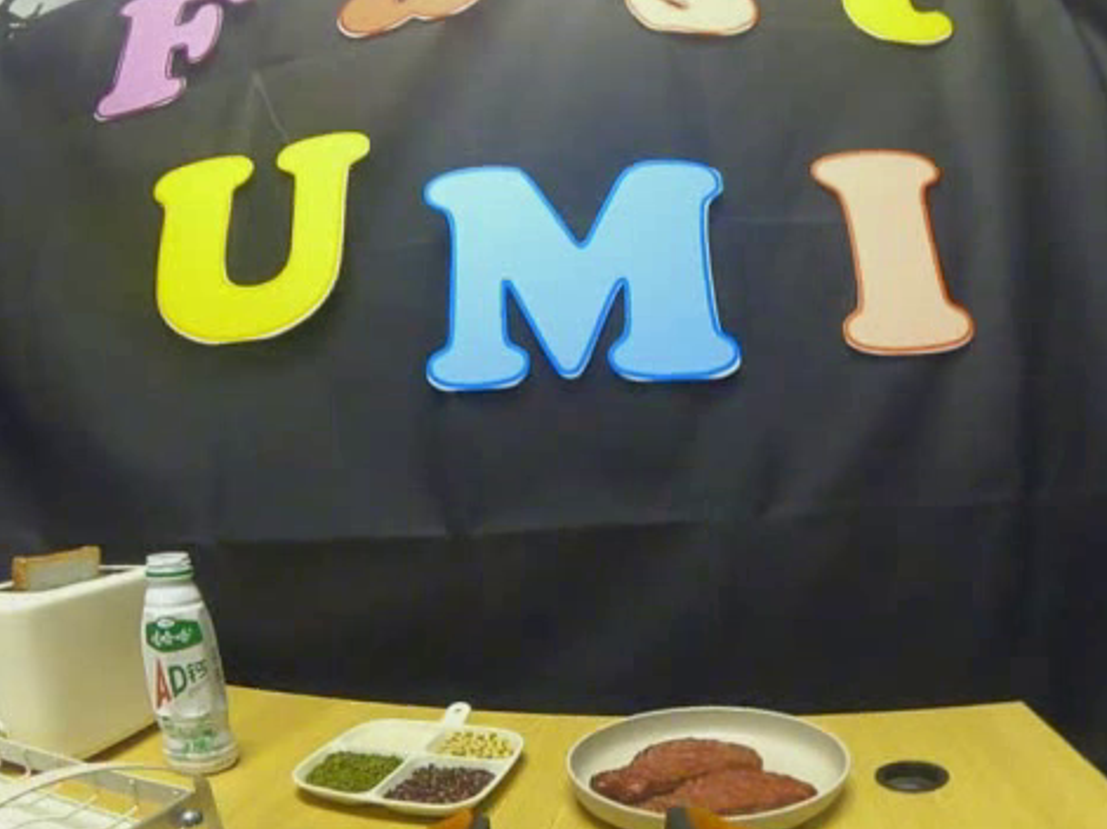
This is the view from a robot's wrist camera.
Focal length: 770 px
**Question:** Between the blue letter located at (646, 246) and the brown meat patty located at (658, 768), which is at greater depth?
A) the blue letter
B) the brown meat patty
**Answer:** A)

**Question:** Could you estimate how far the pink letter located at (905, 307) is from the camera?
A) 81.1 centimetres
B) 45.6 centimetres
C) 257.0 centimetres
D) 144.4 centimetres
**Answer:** A)

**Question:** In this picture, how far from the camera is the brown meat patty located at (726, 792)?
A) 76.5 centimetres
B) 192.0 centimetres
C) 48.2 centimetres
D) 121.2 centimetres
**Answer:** C)

